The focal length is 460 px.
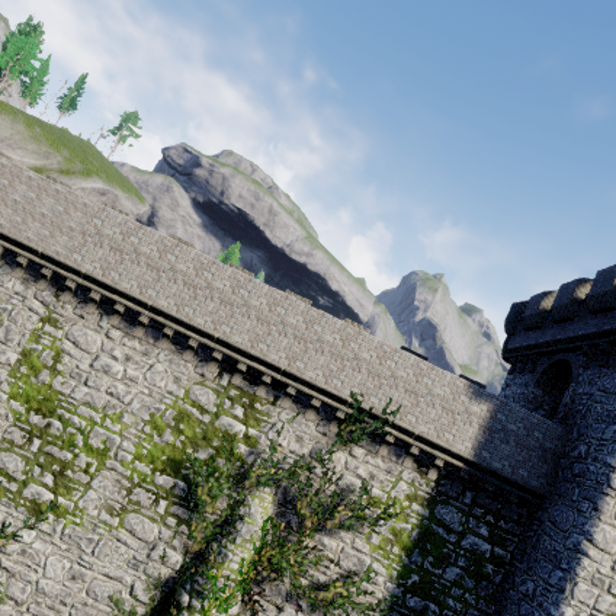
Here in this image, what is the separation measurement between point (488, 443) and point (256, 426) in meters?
8.53

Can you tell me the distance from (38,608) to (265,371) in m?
11.2

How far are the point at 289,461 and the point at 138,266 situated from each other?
905cm

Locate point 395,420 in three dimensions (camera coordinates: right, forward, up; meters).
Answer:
(3.19, 16.68, -4.15)

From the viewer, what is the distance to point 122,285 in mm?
17064

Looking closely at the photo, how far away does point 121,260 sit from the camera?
678 inches

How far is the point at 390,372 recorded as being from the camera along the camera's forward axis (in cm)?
1699

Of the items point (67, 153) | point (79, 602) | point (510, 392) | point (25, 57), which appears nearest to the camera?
point (79, 602)

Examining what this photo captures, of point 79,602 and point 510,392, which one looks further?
point 510,392

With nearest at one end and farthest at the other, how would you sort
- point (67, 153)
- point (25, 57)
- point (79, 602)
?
point (79, 602), point (67, 153), point (25, 57)

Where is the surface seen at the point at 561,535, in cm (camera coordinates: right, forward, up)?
(829, 1477, -748)

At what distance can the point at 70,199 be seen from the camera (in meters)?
17.6

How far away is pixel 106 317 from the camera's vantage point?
17.3 metres

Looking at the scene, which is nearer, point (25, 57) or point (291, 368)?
point (291, 368)

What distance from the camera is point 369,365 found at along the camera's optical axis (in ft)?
55.7

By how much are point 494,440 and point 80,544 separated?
1520cm

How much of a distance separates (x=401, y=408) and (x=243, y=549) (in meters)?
7.40

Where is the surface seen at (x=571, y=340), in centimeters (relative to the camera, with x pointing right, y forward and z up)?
(1091, 1917, -142)

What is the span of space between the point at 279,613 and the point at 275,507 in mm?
3597

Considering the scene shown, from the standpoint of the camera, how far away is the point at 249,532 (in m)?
15.7

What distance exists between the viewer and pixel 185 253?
17411 mm

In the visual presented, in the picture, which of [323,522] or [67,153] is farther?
[67,153]

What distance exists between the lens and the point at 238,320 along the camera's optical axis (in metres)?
17.1
